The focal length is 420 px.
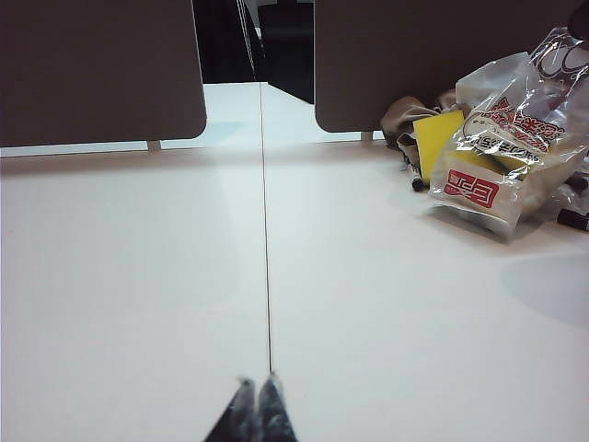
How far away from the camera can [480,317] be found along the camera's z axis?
0.352 m

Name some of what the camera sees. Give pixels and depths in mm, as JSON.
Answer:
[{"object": "yellow box", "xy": [441, 133], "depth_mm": 598}, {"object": "crinkled plastic bag", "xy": [502, 138], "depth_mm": 490}]

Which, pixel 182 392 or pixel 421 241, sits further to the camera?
pixel 421 241

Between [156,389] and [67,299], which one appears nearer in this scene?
[156,389]

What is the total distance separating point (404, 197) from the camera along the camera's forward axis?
57.0cm

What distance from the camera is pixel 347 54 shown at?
0.719m

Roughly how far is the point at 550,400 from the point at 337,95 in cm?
59.6

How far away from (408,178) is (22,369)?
0.520 metres

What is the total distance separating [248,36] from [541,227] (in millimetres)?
2513

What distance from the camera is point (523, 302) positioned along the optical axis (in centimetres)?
36.9

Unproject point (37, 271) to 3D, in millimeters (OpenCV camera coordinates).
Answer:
(-266, 52, 427)

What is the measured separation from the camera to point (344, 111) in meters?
0.770

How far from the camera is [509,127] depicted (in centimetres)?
49.8

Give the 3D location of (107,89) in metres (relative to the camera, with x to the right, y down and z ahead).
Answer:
(-0.324, -0.219, 0.709)

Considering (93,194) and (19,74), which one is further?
(19,74)

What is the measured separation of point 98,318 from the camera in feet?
1.186

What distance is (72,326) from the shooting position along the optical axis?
353mm

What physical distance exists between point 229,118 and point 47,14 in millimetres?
412
